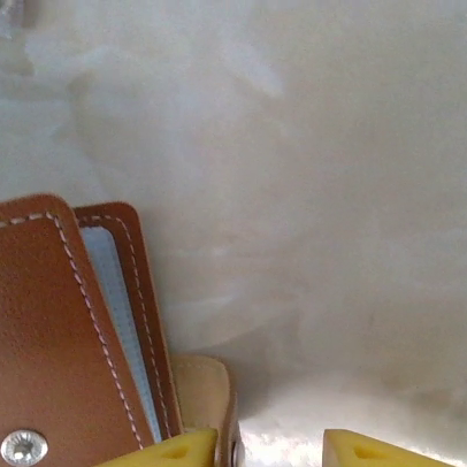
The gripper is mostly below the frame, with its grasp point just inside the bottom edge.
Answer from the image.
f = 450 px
The gap between the jaw tips and the small silver snap located at (24, 448) is about 5.4 centimetres.
